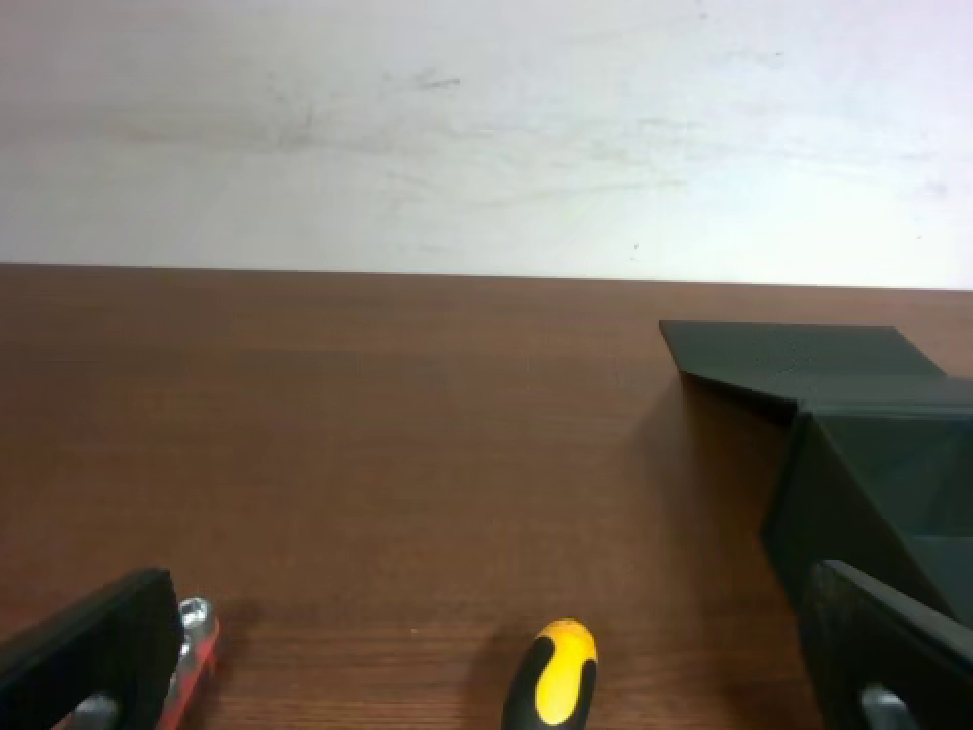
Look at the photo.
<question>left/right + up/down from the gripper axis to the screwdriver</question>
<answer>right 0.8 inches and down 5.3 inches</answer>
<question>What's the remaining forward stroke to the screwdriver?</question>
<answer>3.4 inches</answer>
